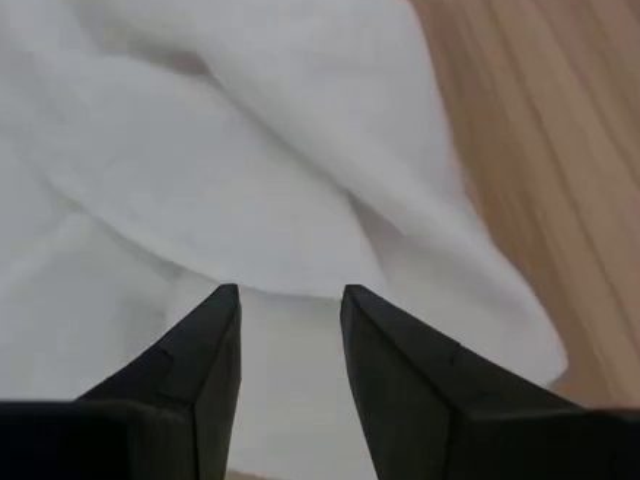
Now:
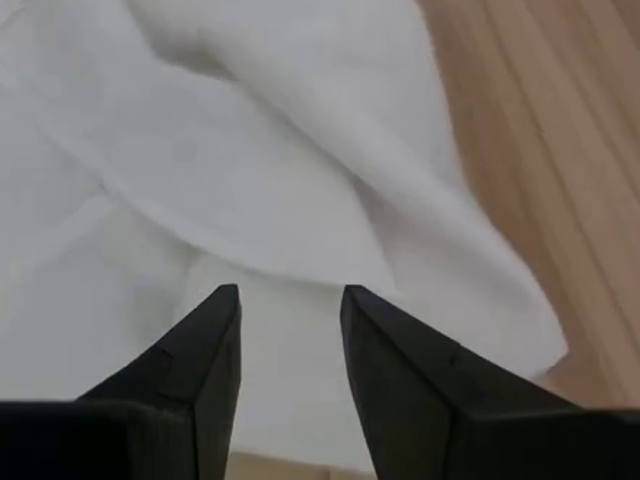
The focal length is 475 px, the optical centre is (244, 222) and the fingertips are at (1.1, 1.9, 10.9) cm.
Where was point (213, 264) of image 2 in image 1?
[191, 284]
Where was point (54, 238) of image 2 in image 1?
[33, 259]
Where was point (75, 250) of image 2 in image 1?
[53, 270]
